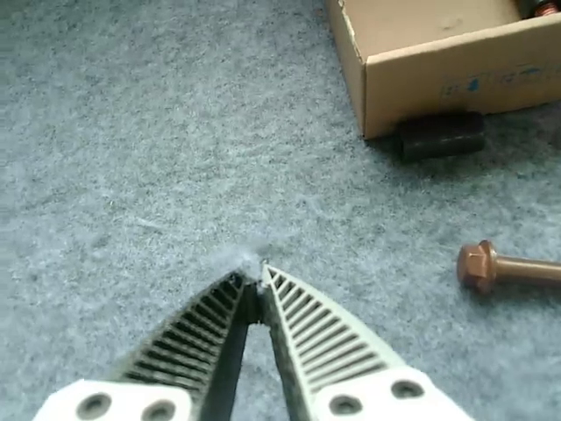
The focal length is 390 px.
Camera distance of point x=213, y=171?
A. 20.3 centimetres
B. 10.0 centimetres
A
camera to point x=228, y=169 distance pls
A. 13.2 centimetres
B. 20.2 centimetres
B
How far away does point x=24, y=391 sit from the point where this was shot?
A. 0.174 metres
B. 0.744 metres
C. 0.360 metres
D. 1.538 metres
A
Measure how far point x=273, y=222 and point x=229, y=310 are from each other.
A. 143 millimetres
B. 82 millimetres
B
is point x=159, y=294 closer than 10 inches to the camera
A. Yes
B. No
A
